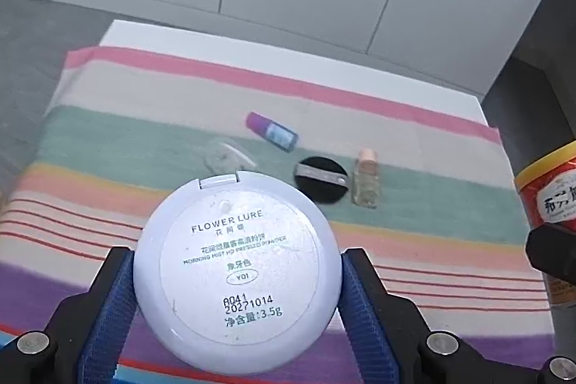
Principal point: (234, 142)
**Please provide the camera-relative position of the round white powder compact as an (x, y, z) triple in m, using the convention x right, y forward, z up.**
0.001, 0.110, -0.029

